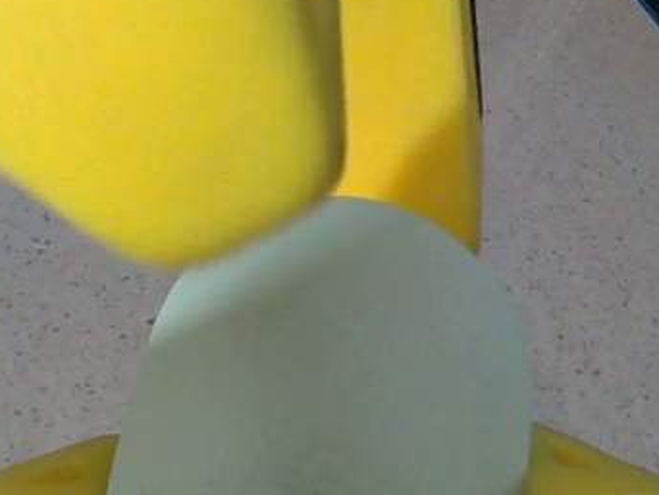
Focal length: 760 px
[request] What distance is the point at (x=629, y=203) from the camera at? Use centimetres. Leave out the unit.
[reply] 54
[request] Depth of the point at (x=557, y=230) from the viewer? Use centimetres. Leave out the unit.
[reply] 50
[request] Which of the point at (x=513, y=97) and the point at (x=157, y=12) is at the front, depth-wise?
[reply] point at (x=157, y=12)
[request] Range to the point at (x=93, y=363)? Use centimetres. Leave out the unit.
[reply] 35
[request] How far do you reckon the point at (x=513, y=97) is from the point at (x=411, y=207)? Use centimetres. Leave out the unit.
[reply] 49
